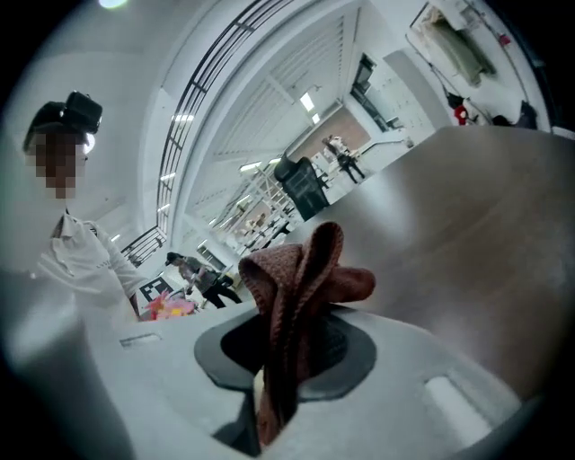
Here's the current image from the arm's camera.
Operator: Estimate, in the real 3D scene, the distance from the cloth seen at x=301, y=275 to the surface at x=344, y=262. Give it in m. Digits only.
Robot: 0.201
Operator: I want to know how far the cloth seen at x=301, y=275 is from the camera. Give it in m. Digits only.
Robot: 0.080
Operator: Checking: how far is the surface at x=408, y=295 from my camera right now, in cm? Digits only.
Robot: 12.2
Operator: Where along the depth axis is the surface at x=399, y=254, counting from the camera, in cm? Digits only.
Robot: 17.0
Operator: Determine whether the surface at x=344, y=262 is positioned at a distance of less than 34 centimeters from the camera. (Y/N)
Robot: Y
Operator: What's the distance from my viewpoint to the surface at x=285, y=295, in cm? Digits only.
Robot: 7.7
